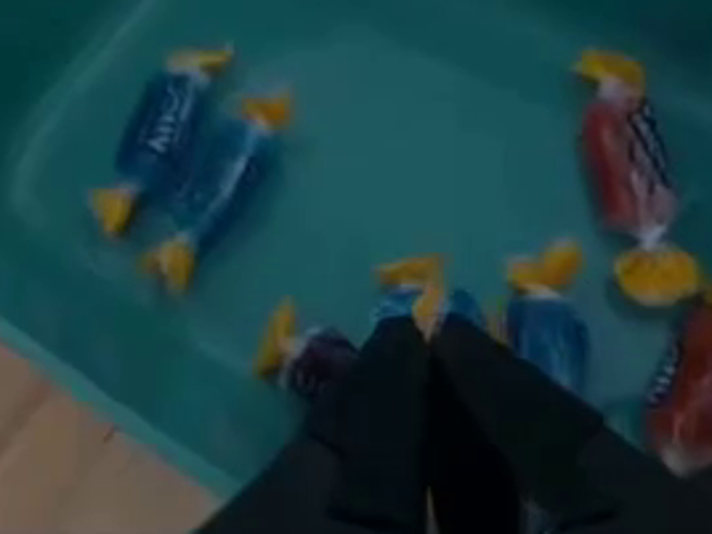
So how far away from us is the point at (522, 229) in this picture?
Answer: 193 mm
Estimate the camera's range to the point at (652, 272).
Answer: 181 mm
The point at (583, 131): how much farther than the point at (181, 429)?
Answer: 70 mm
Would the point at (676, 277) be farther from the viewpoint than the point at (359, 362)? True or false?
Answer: true
